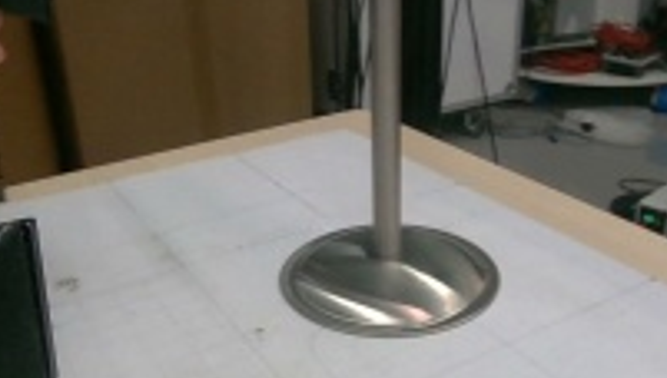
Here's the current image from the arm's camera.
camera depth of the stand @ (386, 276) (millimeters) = 477
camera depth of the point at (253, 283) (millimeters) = 491
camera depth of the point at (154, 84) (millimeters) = 1989
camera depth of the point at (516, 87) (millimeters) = 2948
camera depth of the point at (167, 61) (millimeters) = 1992
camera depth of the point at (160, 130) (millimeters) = 2039
